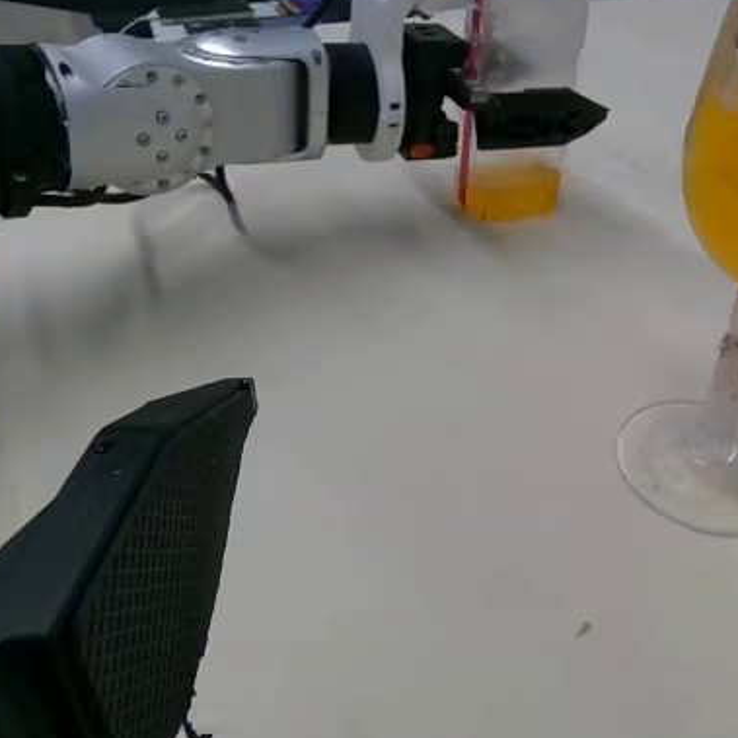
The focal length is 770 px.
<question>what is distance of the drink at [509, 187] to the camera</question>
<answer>41.3 centimetres.</answer>
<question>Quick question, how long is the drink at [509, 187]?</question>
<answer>5.6 centimetres.</answer>
